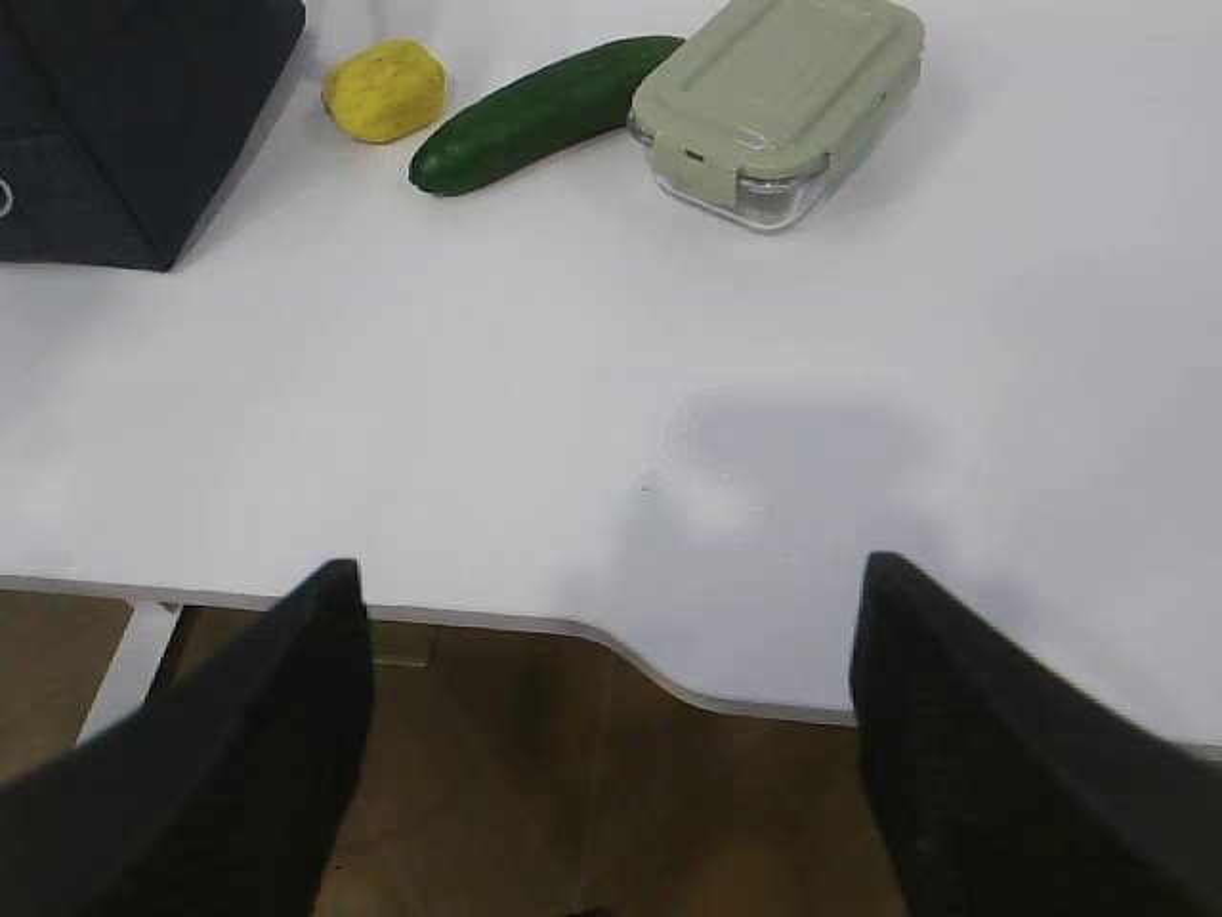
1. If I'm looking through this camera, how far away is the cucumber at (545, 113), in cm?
49 cm
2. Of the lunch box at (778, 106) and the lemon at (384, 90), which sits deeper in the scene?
the lemon
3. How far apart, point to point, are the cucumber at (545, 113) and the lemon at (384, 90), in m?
0.09 m
